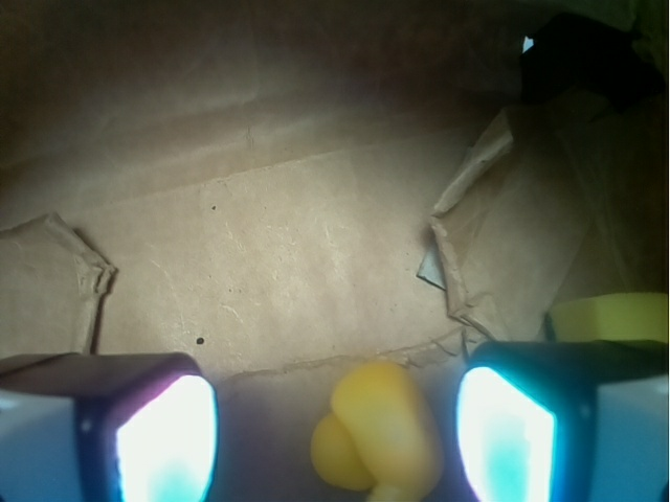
how far away is the yellow block at (613, 317) from point (277, 176)
[mm] Roughly is fine. Roughly 95mm.
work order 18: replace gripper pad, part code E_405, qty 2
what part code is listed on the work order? the part code is E_405.
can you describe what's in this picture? a gripper with glowing fingertips is over creased brown paper, with a lumpy yellow object between its fingers, another yellow piece at the right and something black in the top right corner.
If I'm looking through this camera, how far away is point (580, 168)? [mm] Roughly is fine. It's 100mm away.
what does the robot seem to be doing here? probably reaching to pick up a yellow object
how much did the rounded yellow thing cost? can't tell from the photo
Can you measure point (54, 55) to point (288, 101)? [mm] Roughly is fine. That's roughly 67mm.
Which of the two, the yellow block at (613, 317) or point (113, 282), is further from the camera? Point (113, 282) is further.
